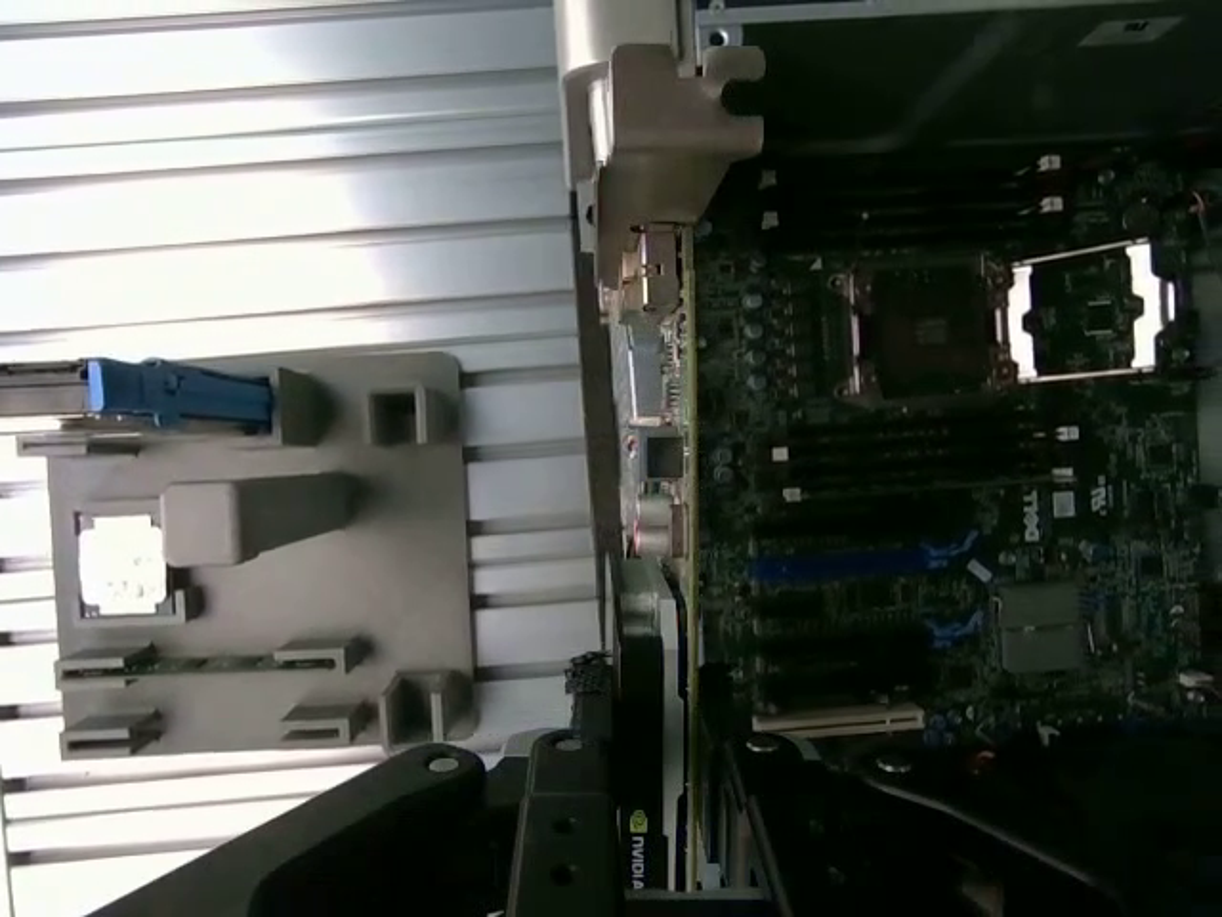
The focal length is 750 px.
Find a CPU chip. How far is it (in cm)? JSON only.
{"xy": [125, 566], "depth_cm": 38.0}
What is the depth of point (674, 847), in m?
0.131
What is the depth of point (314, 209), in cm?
39.7
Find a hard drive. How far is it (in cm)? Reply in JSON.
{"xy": [174, 392], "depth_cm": 27.4}
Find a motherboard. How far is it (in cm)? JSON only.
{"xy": [917, 497], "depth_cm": 38.8}
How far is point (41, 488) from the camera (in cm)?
39.8
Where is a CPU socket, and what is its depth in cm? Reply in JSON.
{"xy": [927, 325], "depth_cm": 38.5}
